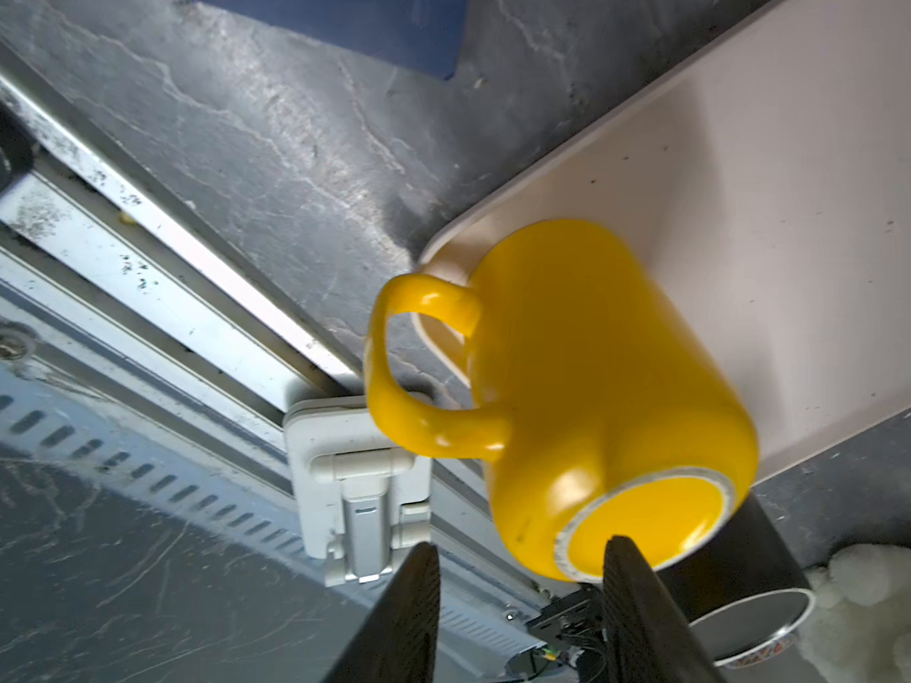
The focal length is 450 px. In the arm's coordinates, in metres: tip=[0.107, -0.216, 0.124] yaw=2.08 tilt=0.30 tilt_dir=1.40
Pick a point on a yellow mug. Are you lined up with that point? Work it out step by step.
Yellow mug: at (609, 429)
Where the gripper would land: (496, 453)
Gap right in the picture ≈ 0.027 m
Gap up in the picture ≈ 0.011 m
Picture right, in the arm's axes = (cos(yaw), sin(yaw)) = (cos(2.08), sin(2.08)) = (-0.487, 0.873)
Picture up, in the arm's axes = (-sin(yaw), cos(yaw)) = (-0.873, -0.487)
Move = gap right · picture right + gap up · picture up = 0.027 · (-0.487, 0.873) + 0.011 · (-0.873, -0.487) = (-0.023, 0.018) m
Goal = tip + move = (0.107, -0.216) + (-0.023, 0.018) = (0.084, -0.198) m
Distance to move = √((-0.023)² + 0.018²) = 0.029 m
Lined up (within 0.02 m)? 0.029 ≥ 0.02, so no
